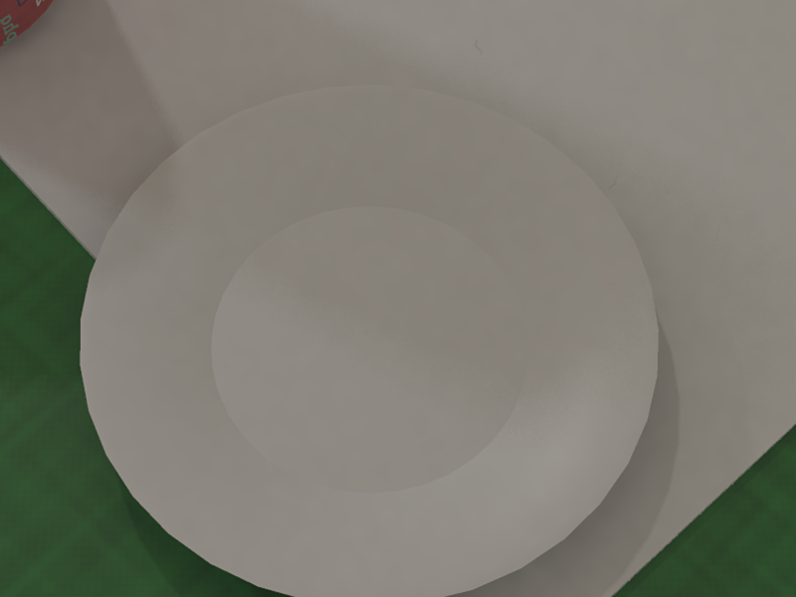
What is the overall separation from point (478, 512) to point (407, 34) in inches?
6.45

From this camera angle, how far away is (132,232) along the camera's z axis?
460mm

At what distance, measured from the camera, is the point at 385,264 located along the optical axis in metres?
0.470

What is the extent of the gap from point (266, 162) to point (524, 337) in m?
0.092

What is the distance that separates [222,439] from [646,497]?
0.382 ft

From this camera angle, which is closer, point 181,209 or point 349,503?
point 349,503

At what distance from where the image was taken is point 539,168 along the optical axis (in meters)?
0.474

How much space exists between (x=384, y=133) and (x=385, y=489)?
0.108 m

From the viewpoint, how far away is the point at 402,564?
419 mm

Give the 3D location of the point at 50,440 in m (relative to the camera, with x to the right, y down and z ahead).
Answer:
(-0.096, 0.039, 0.450)

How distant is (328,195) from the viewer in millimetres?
478

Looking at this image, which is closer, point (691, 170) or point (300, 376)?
point (300, 376)

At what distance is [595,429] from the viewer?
43.8cm

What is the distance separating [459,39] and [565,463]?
15.0 centimetres

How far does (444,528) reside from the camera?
426 mm

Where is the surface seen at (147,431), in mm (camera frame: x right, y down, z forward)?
(-67, 36, 435)

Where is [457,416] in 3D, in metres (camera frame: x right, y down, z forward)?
(0.016, 0.033, 0.449)

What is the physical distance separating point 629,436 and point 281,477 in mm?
94

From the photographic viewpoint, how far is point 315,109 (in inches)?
18.92

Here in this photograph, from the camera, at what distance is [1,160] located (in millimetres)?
491
